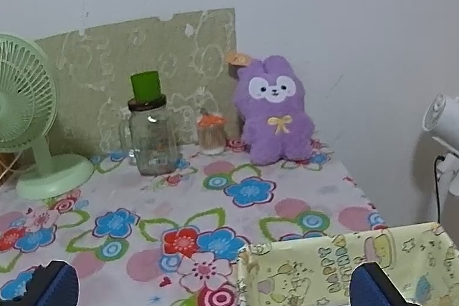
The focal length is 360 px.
Edge to edge, the purple plush bunny spans 11.8 cm.
Between the yellow cartoon-print fabric bin at x=305, y=273 and the green lid at x=146, y=82, the distance is 43.4 cm.
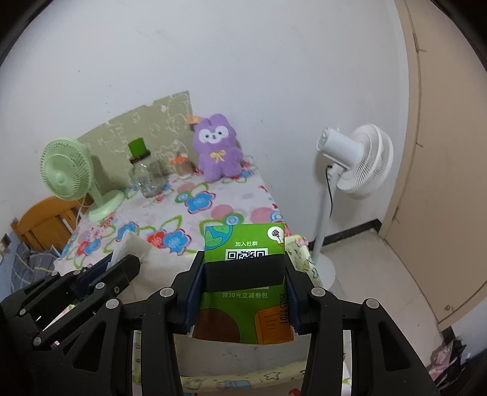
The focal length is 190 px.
Between the purple plush bunny at x=215, y=139 and the white floor fan at x=362, y=157, the distance is 47.7 cm.
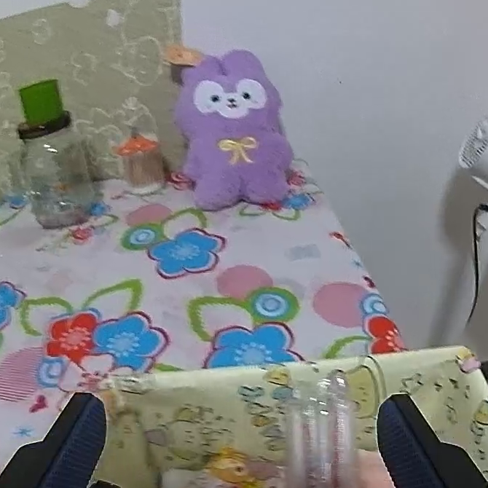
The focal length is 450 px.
Between the pale yellow cartoon-print fabric basket at x=169, y=420 and the purple plush rabbit at x=229, y=108, the distance is 41.2 cm.
